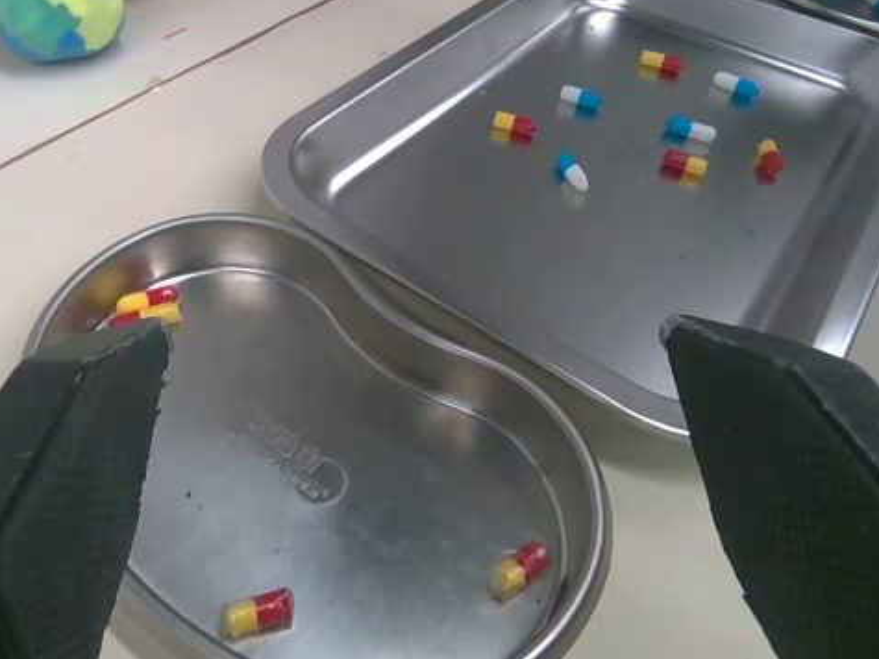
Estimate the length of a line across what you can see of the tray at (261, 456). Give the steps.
Real span: about 16.9 cm
Opposite edges: (44, 310), (559, 656)
Apparent span = sqrt((559 - 44)^2 + (656 - 310)^2) = 620 px
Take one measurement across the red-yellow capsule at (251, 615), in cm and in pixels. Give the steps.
Real span: about 1.7 cm
Opposite edges: (222, 623), (294, 605)
Apparent span = sqrt((294 - 222)^2 + (623 - 605)^2) = 74 px
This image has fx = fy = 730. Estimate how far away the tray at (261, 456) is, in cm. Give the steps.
Depth = focal length * real span / apparent span = 730 * 16.9 / 620 = 19.9 cm
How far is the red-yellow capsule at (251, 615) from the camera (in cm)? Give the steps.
Depth = focal length * real span / apparent span = 730 * 1.7 / 74 = 16.8 cm
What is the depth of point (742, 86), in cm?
36.2
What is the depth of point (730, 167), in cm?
32.0
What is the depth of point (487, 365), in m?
0.212
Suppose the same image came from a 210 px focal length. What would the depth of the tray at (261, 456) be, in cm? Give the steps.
Depth = focal length * real span / apparent span = 210 * 16.9 / 620 = 5.7 cm
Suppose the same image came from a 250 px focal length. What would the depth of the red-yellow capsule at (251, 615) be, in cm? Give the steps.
Depth = focal length * real span / apparent span = 250 * 1.7 / 74 = 5.7 cm
